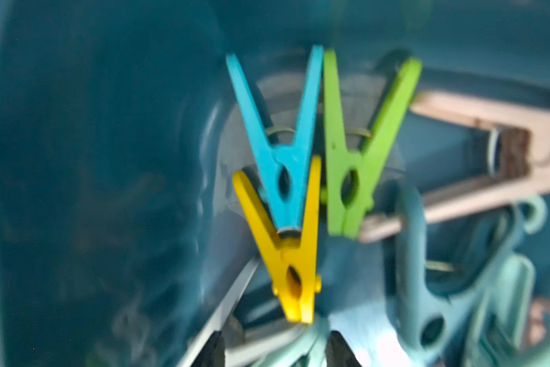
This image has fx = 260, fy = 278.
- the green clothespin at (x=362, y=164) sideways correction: 27 mm to the right
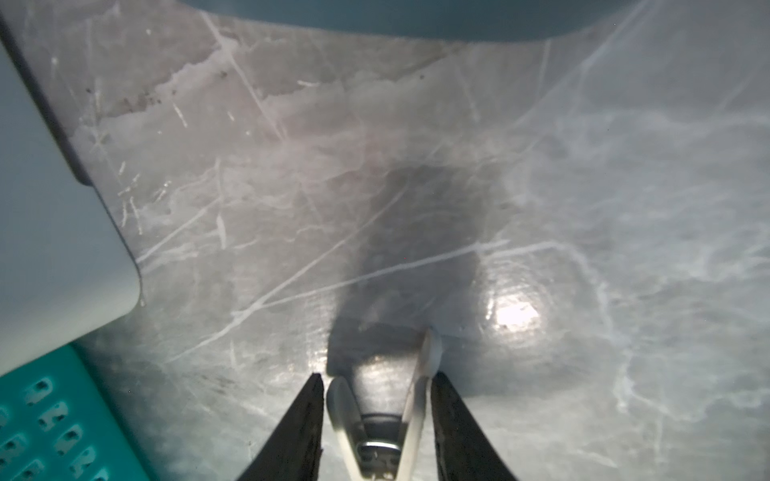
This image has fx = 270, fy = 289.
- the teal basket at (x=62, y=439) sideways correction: 119 mm to the left
